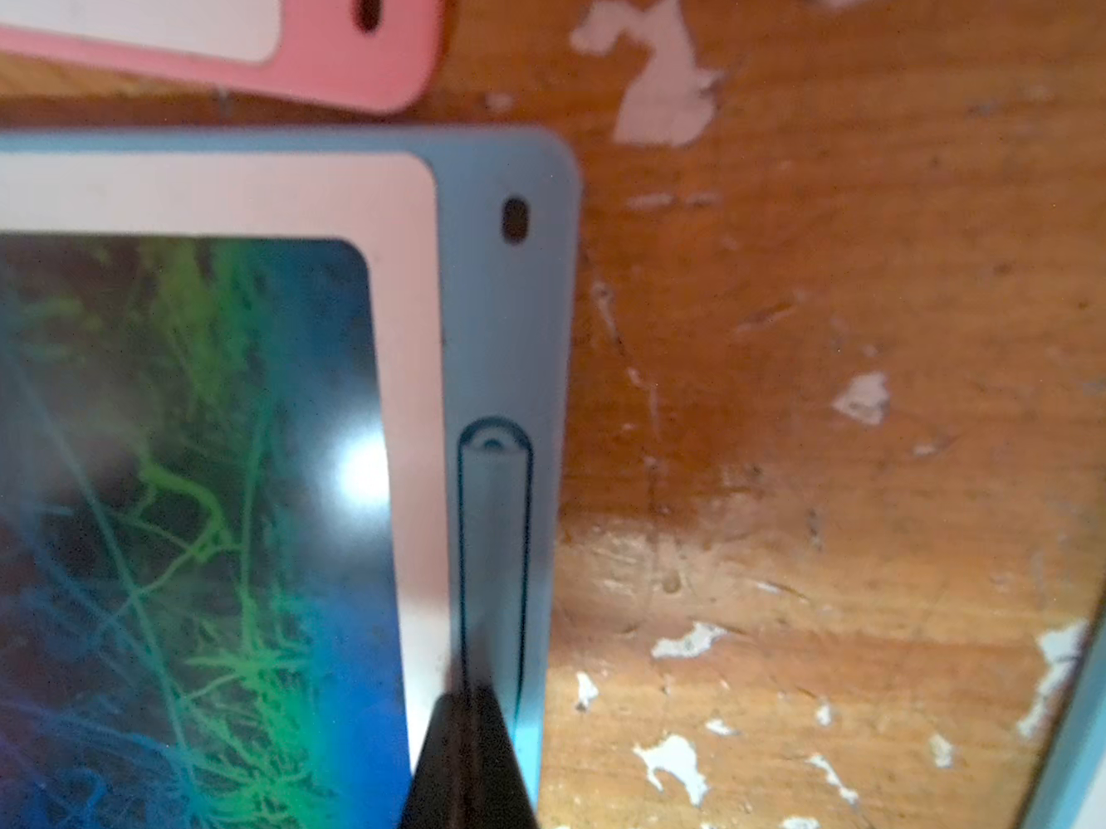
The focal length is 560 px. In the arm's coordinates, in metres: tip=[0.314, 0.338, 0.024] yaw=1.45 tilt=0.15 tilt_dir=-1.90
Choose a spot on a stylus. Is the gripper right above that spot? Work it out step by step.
Stylus: pixel (494, 556)
Going straight down, the gripper lands at: (478, 701)
Gap right in the image ≈ 0.002 m
Gap up in the image ≈ 0.032 m
Image right, in the arm's axes = (cos(yaw), sin(yaw)) = (cos(1.45), sin(1.45)) = (0.121, 0.993)
Image up, in the arm's axes = (-sin(yaw), cos(yaw)) = (-0.993, 0.121)
Move = gap right · image right + gap up · image up = 0.002 · (0.121, 0.993) + 0.032 · (-0.993, 0.121) = (-0.032, 0.006) m
Target = tip + move = (0.314, 0.338) + (-0.032, 0.006) = (0.282, 0.344) m
Distance to move = √((-0.032)² + 0.006²) = 0.033 m
Lined up (within 0.02 m)? 0.033 ≥ 0.02, so no
